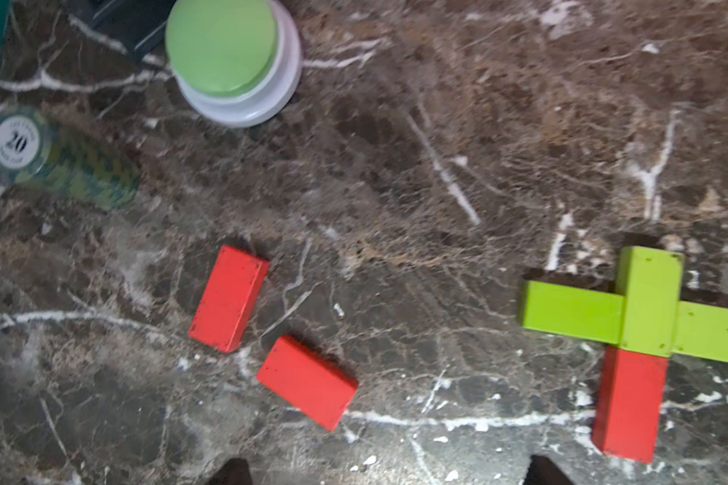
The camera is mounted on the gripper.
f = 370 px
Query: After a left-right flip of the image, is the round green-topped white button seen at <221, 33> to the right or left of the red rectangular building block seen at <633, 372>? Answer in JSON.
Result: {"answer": "right"}
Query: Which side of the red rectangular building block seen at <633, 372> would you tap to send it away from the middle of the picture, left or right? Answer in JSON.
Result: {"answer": "left"}
